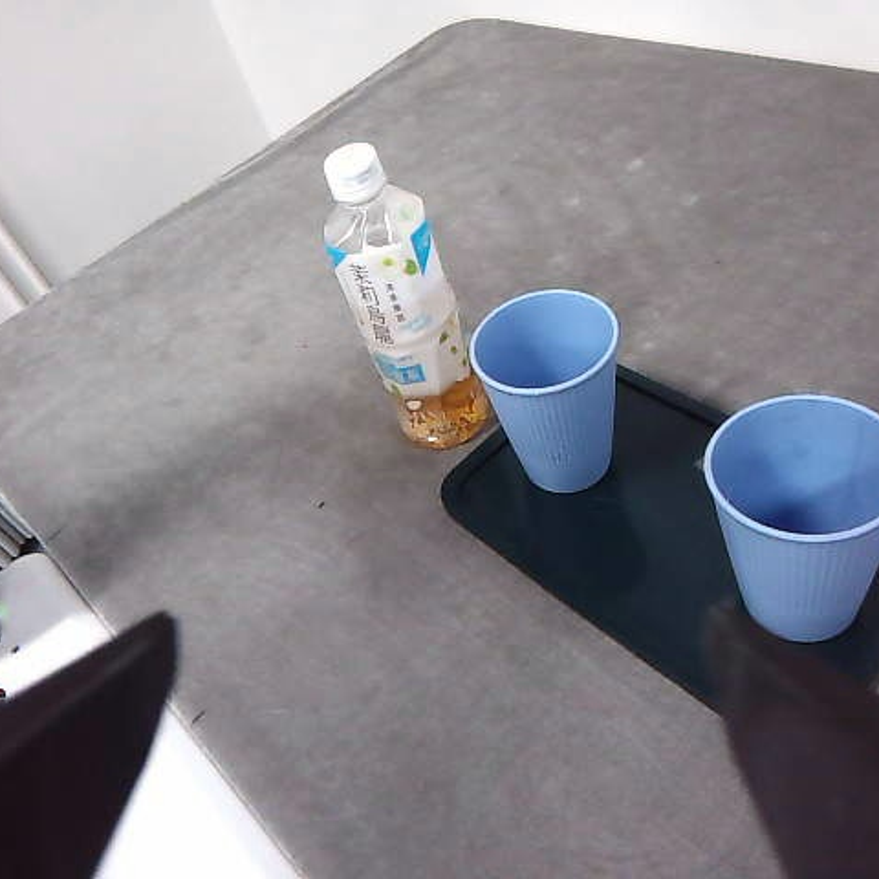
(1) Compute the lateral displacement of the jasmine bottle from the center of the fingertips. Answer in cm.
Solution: left 2.4 centimetres
